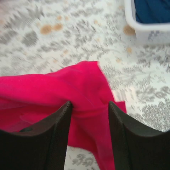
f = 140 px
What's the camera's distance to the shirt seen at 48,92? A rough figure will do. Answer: 15 centimetres
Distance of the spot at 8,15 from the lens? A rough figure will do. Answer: 52 centimetres
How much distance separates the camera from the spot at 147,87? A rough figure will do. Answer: 32 centimetres
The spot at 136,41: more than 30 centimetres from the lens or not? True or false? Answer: true
